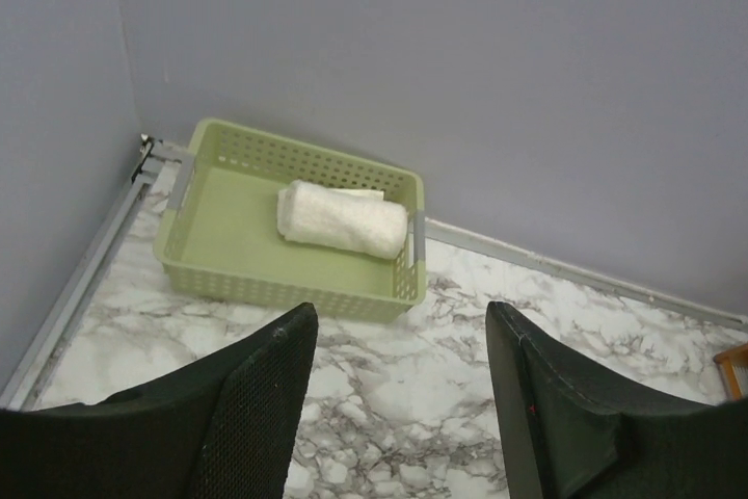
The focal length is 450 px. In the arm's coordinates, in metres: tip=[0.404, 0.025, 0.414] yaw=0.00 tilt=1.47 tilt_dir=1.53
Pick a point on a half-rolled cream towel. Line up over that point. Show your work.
Half-rolled cream towel: at (331, 218)
Where the gripper would land: (260, 473)
Gap right in the image ~ 0.028 m
Gap up in the image ~ 0.286 m
Image right, in the arm's axes = (cos(yaw), sin(yaw)) = (cos(0.00), sin(0.00)) = (1.000, 0.000)
Image up, in the arm's axes = (-sin(yaw), cos(yaw)) = (0.000, 1.000)
Move = gap right * image right + gap up * image up = 0.028 * (1.000, 0.000) + 0.286 * (0.000, 1.000) = (0.028, 0.286) m
Target = tip + move = (0.404, 0.025) + (0.028, 0.286) = (0.432, 0.311) m
Length of the move = sqrt(0.028**2 + 0.286**2) = 0.287 m
Lined up before the move (within 0.02 m)? 0.287 >= 0.02, so no
